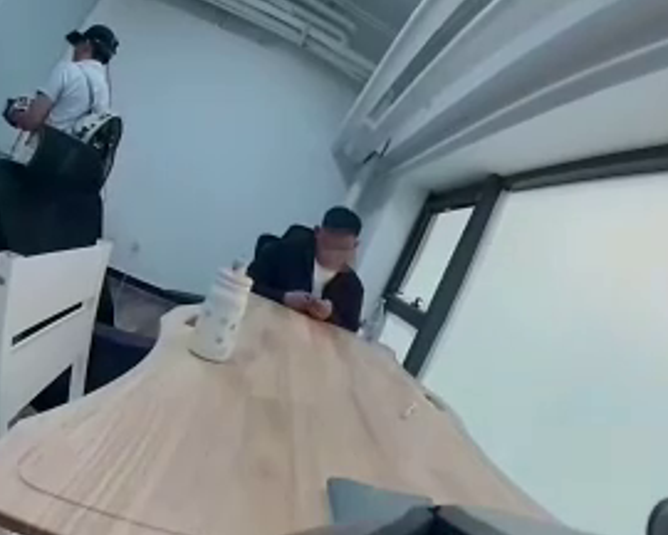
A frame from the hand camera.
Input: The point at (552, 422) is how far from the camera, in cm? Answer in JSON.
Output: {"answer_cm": 93.6}
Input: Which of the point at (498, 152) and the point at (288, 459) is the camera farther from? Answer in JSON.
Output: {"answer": "point at (498, 152)"}
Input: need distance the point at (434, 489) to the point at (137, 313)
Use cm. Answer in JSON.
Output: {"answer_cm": 298.7}
